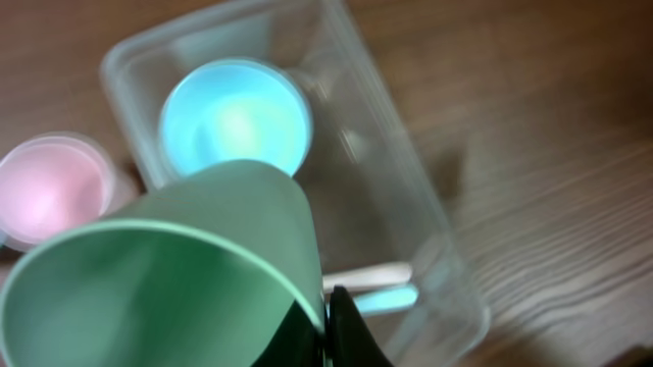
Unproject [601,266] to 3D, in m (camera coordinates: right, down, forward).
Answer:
(0.327, 0.098, 0.390)

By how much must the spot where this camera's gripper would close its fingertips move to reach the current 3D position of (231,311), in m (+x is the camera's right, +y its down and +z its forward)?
(-0.037, 0.017, 0.037)

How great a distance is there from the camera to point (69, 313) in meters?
0.09

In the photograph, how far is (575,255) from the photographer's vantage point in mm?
386

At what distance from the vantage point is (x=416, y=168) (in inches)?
14.44

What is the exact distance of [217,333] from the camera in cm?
12.1

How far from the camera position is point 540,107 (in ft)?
1.33

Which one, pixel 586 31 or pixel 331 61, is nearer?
pixel 331 61

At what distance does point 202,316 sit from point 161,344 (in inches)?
0.73

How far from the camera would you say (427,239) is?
0.36 meters

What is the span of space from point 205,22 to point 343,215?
21.3cm

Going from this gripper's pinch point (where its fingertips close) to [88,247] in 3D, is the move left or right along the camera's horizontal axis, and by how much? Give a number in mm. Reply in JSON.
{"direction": "left", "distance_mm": 63}

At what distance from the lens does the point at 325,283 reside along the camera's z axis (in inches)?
13.08

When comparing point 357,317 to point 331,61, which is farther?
point 331,61

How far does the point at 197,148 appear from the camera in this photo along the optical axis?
0.30 meters

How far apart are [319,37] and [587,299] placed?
0.43m

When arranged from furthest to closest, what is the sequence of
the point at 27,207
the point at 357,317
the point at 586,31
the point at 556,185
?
the point at 586,31
the point at 556,185
the point at 27,207
the point at 357,317

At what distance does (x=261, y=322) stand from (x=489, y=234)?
0.32 meters

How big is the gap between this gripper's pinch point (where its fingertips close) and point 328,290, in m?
0.24

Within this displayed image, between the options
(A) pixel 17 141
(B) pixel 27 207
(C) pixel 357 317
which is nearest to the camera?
(C) pixel 357 317

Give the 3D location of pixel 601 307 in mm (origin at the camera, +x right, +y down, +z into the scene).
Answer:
(321, 144, 383)

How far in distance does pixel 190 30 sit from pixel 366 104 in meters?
0.19

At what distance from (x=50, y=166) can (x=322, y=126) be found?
23.5cm

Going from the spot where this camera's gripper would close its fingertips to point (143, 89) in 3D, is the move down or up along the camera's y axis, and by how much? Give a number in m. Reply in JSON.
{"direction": "up", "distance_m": 0.106}

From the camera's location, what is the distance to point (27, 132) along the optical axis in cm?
30.8

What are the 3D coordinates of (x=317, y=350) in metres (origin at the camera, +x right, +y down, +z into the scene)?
(-0.002, 0.035, 0.069)
